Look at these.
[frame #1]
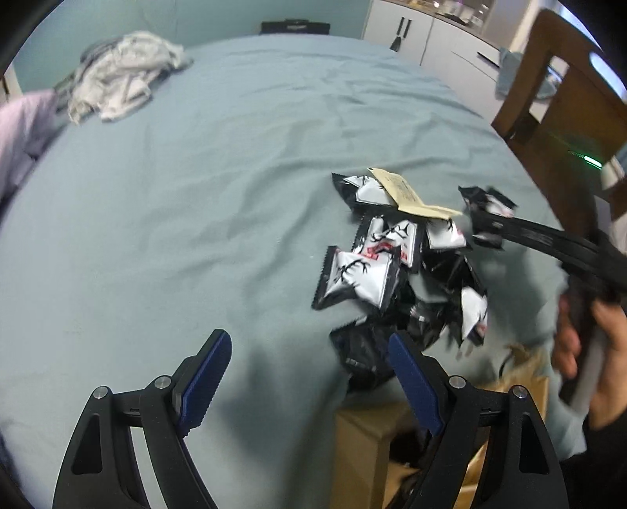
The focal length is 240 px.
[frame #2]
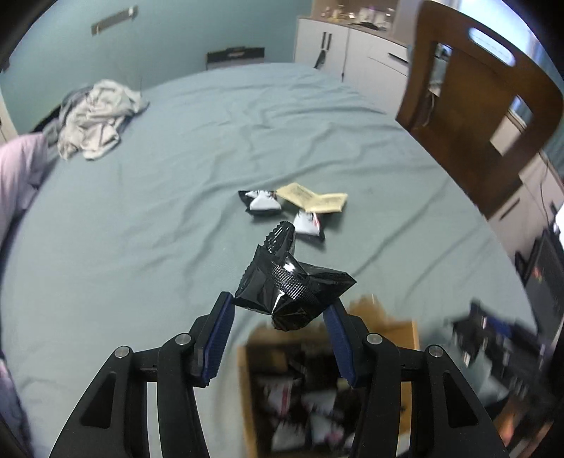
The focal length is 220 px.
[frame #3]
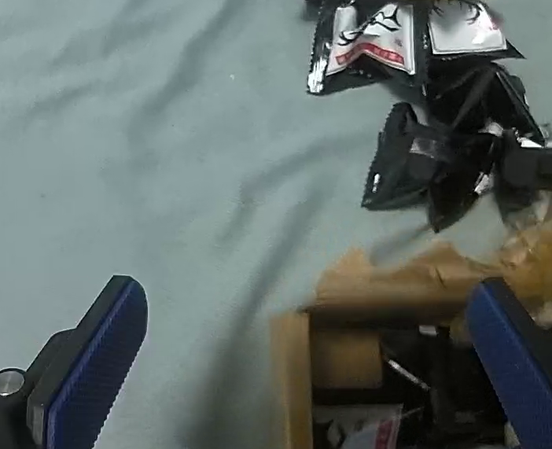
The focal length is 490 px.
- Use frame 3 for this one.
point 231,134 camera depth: 24 centimetres.
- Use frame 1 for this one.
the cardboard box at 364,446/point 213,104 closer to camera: The cardboard box at 364,446.
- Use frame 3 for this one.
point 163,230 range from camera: 22 centimetres.
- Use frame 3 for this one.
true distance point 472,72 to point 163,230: 17 centimetres.
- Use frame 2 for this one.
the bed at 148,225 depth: 29 centimetres.
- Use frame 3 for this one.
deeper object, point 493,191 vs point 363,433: Point 493,191.
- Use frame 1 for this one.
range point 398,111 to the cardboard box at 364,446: 44 centimetres.
